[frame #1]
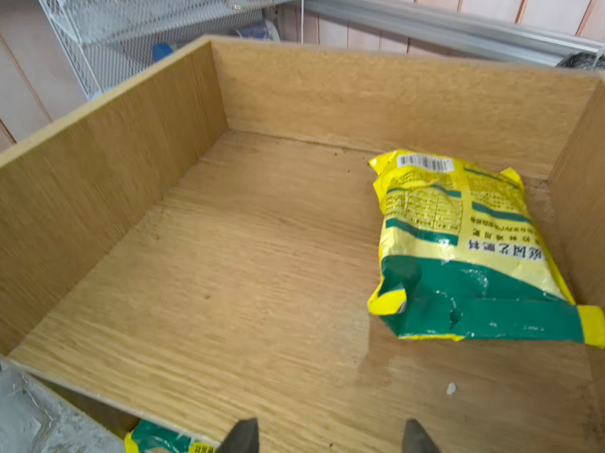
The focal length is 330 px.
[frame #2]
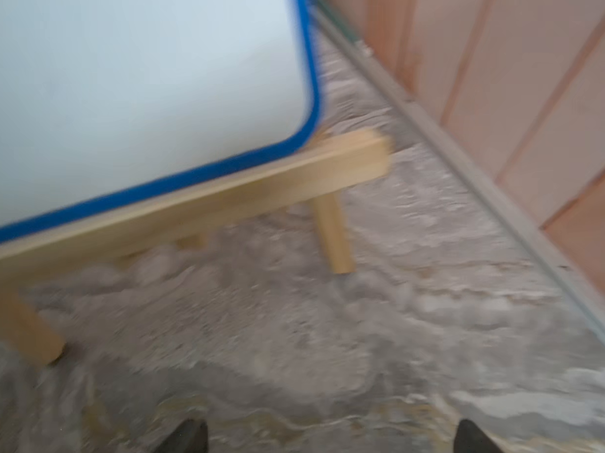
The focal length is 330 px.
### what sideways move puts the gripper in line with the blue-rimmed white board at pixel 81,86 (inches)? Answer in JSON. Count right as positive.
{"right_in": -3.3}

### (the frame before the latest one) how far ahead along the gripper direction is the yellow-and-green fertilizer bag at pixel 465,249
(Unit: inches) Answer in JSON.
{"answer_in": 4.0}

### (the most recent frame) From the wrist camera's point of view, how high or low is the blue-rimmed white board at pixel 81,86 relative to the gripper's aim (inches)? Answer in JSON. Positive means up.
{"up_in": 3.3}

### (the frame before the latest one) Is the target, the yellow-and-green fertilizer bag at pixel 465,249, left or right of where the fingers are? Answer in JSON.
{"answer": "right"}

